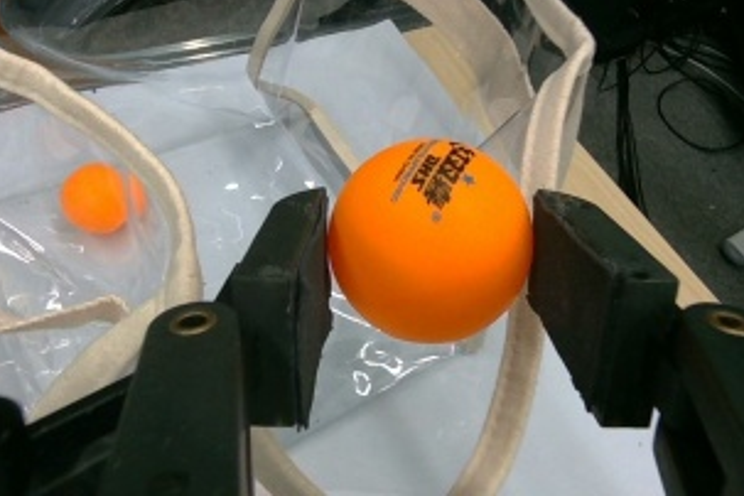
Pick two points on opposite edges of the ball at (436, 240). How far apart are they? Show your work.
Physical size ≈ 3.5 cm
Edges: (330, 240), (531, 240)
Apparent size = 531 - 330 = 201 px
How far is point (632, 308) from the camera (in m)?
0.069
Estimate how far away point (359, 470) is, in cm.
27.0
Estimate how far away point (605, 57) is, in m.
1.516
